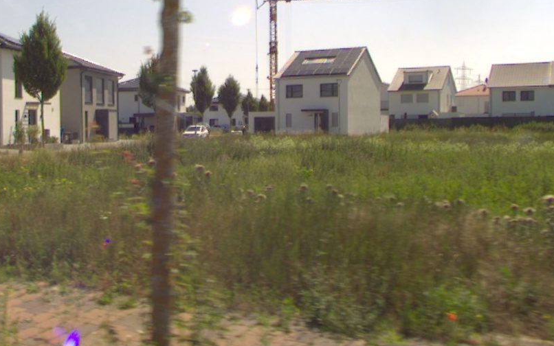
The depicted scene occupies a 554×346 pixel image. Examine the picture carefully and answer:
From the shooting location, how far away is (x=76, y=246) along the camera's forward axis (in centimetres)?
642

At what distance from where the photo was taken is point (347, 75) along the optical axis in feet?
224

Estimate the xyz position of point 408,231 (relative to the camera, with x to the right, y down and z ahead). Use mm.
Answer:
(960, 415, 5377)

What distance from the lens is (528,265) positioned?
5543 mm

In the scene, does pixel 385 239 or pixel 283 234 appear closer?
pixel 385 239

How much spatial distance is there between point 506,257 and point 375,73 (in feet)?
243

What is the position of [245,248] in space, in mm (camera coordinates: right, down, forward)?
(-282, 613, 5803)

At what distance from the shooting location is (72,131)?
53756mm

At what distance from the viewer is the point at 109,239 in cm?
635

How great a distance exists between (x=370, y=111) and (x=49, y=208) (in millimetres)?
70793

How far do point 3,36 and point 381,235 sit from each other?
42.0 m

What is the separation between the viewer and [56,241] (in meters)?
6.43

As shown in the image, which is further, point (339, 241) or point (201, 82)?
point (201, 82)

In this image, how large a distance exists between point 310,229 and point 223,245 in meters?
0.76

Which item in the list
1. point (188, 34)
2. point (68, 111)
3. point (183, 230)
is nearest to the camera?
point (188, 34)

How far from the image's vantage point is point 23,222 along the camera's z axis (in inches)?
273

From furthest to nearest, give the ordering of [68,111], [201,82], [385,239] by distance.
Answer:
1. [201,82]
2. [68,111]
3. [385,239]

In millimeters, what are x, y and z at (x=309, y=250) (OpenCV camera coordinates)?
(243, 601, 5679)

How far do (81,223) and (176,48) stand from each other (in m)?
4.35

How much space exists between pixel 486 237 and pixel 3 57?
3847 cm

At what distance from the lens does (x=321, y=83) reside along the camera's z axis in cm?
6946

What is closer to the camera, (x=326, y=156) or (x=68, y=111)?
(x=326, y=156)

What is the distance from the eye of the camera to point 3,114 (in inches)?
1545
